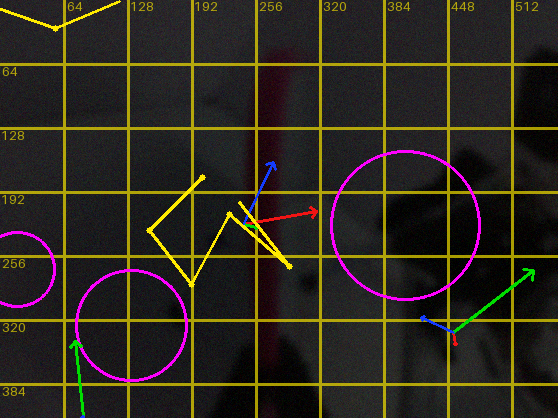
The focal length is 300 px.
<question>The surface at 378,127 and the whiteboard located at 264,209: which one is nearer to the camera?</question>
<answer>The whiteboard located at 264,209</answer>
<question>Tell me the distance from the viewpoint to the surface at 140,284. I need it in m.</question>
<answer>Approx. 0.291 meters</answer>
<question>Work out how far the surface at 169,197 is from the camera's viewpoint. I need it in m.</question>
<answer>Approx. 0.424 meters</answer>
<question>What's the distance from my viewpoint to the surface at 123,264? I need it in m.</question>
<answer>Approx. 0.296 meters</answer>
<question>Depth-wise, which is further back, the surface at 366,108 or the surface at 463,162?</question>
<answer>The surface at 366,108</answer>
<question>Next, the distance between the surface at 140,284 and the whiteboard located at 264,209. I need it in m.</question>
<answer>Approx. 0.289 meters</answer>
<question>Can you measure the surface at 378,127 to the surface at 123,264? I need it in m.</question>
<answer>Approx. 0.655 meters</answer>
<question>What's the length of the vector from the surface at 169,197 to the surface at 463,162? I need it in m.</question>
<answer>Approx. 0.384 meters</answer>
